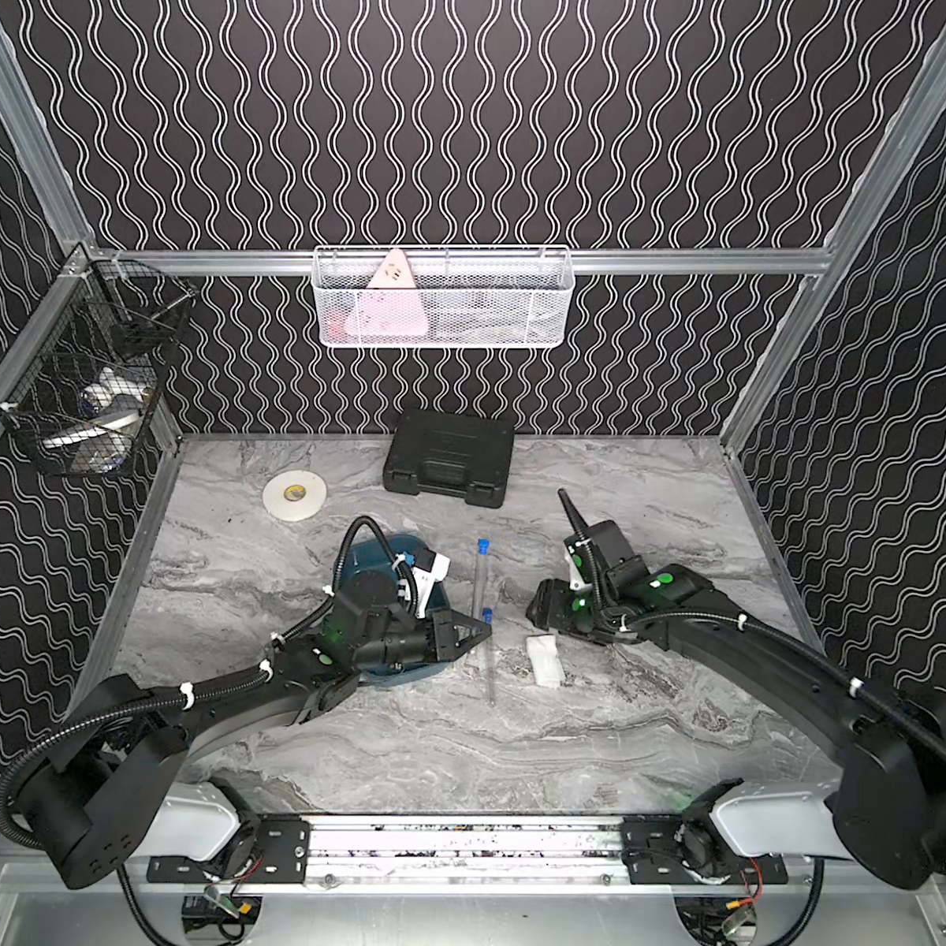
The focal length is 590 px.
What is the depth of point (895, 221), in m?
0.844
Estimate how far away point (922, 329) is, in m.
0.788
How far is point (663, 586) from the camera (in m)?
0.609
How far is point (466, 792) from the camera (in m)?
0.810
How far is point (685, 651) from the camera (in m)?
0.579
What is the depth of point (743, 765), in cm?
83.7
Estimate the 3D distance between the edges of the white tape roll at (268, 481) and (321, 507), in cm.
11.8
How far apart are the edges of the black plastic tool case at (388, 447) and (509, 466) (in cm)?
23.7
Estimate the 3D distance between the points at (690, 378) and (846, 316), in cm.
27.4
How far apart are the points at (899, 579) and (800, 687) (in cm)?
48.5
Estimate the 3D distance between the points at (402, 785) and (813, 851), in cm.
48.2
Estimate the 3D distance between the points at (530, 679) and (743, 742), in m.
0.311
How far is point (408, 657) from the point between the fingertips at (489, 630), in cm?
12.8
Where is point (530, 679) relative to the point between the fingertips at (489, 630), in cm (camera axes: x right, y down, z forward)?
7.8, 10.1, 11.9
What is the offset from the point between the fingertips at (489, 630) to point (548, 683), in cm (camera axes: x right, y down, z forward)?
10.4, 10.7, 11.8
